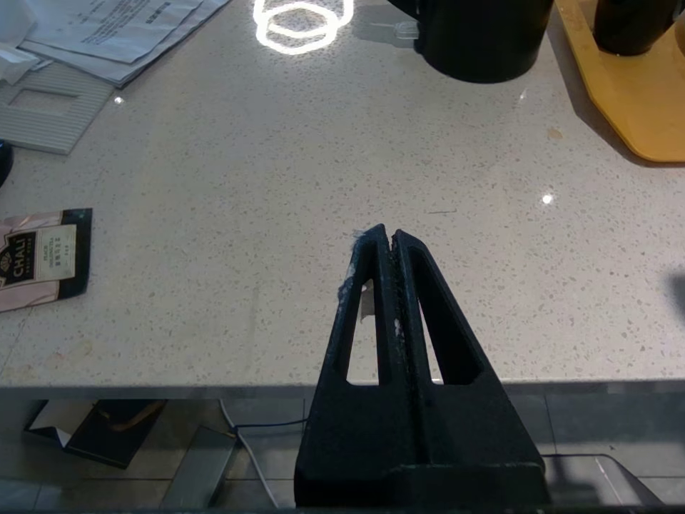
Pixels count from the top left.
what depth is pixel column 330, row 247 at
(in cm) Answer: The camera is 39.3 cm from pixel column 330, row 247.
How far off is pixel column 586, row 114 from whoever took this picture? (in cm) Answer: Looks like 47.1 cm.
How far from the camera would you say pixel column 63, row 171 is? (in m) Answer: Around 0.443 m.
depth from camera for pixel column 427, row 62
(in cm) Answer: Roughly 52.1 cm.
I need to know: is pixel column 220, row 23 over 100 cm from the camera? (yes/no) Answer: No
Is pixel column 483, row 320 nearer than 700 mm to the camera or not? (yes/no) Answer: Yes
